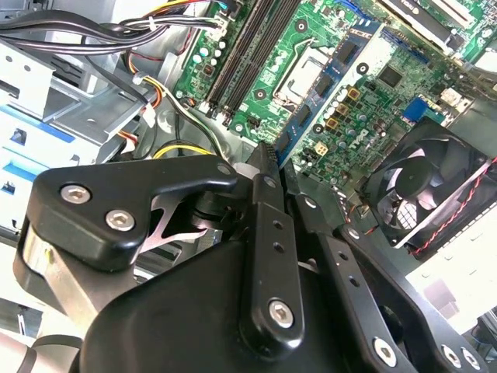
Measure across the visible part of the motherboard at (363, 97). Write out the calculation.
Physical size ≈ 28.9 cm
Opposite edges: (177, 97), (473, 97)
Apparent size = 473 − 177 = 296 px
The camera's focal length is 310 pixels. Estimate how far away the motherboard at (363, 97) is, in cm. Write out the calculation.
Depth = focal length × physical size ÷ apparent size = 310 × 28.9 ÷ 296 = 30.3 cm
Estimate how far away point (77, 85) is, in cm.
32.5
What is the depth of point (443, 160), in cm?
24.4
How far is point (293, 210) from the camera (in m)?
0.122
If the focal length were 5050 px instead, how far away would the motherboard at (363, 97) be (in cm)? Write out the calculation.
Depth = focal length × physical size ÷ apparent size = 5050 × 28.9 ÷ 296 = 493.1 cm
